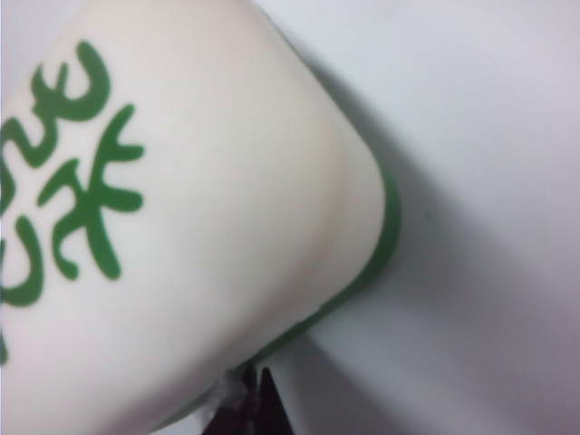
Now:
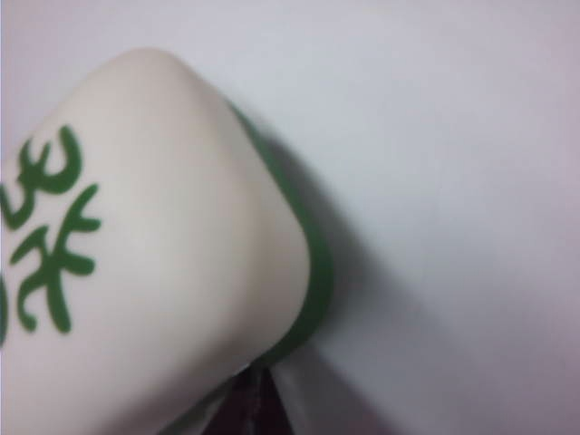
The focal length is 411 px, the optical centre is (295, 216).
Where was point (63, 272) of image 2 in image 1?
moved
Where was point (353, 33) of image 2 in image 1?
out of view
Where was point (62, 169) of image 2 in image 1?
moved
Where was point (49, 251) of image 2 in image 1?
moved
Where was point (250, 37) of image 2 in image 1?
out of view
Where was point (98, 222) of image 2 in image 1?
moved
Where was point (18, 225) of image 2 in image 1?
moved
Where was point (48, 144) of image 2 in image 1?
moved
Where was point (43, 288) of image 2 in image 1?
moved
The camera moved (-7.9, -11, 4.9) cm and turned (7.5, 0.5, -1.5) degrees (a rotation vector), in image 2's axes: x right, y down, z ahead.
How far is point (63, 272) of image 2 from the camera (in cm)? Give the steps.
In image 1: it moved, so can't triangulate
Depth by eye ≈ 8.2 cm
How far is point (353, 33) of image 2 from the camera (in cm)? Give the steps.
In image 1: out of view, so can't triangulate
Depth by eye ≈ 14.8 cm
